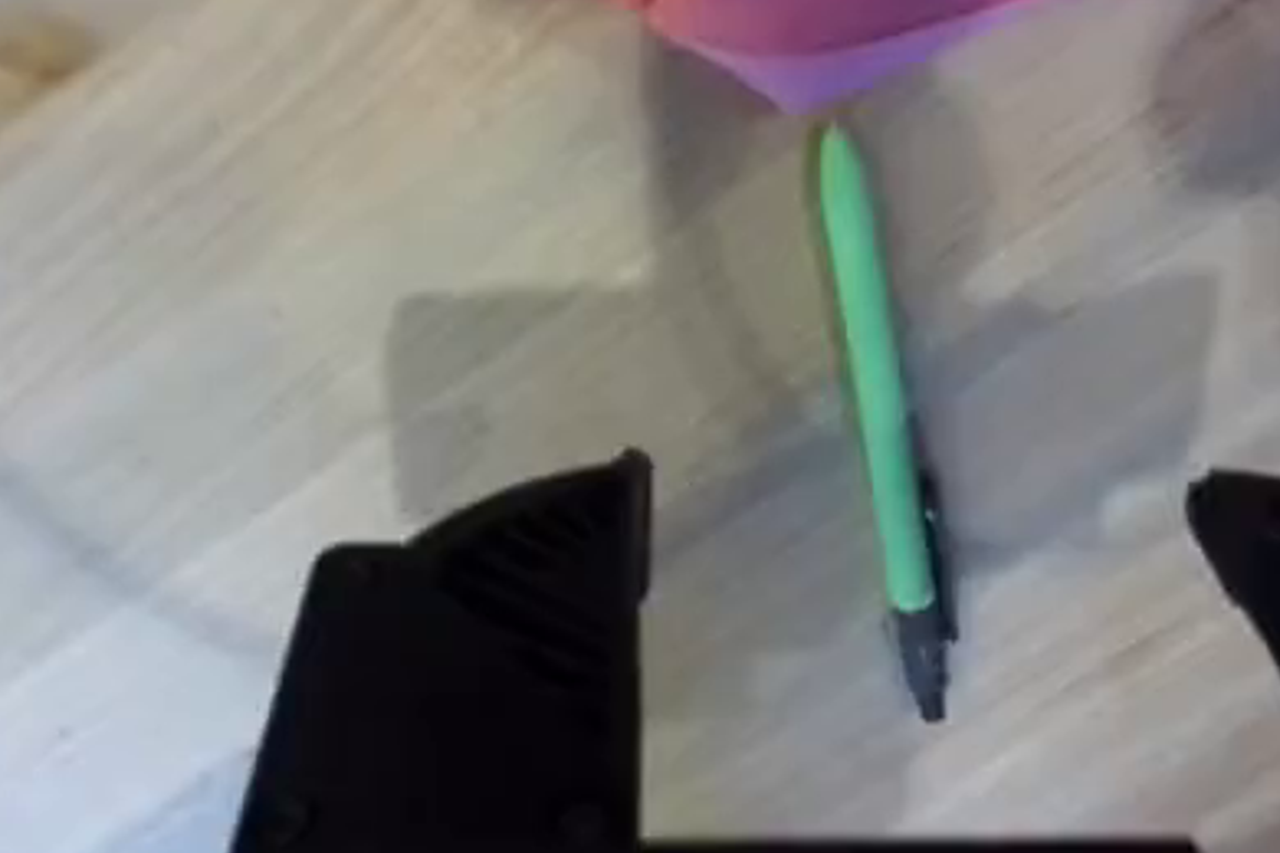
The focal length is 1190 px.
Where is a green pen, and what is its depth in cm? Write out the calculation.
Location: (900, 493)
Edge pixels: (837, 127), (940, 719)
Size in pixels = √((940 - 837)² + (719 - 127)²) = 601 px
Actual size ≈ 14.6 cm
Depth = focal length × actual size / size in pixels = 1190 × 14.6 / 601 = 28.9 cm
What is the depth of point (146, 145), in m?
0.244
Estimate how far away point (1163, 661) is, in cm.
30.5
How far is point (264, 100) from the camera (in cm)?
24.4
